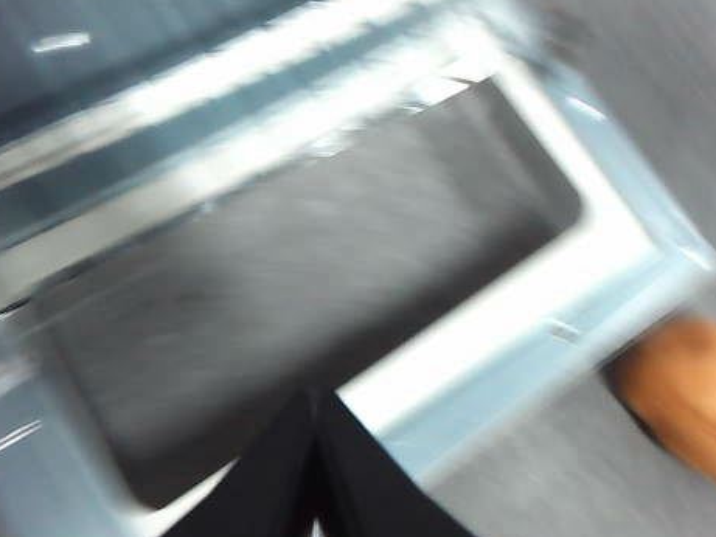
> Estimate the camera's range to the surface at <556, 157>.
about 0.364 m
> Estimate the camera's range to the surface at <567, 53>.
about 0.384 m
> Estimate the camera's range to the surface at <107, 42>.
about 0.315 m
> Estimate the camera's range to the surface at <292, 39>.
about 0.341 m
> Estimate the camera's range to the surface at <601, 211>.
about 0.316 m
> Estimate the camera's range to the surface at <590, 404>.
about 0.334 m
